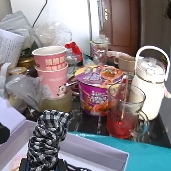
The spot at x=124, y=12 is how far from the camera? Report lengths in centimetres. approximately 338 centimetres
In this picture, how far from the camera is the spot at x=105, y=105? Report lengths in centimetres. approximately 42 centimetres
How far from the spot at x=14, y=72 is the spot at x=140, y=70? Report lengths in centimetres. approximately 35 centimetres
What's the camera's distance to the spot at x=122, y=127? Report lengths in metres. approximately 0.35 metres
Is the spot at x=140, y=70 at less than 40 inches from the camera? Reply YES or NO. YES
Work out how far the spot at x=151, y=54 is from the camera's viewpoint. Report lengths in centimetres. approximately 307 centimetres
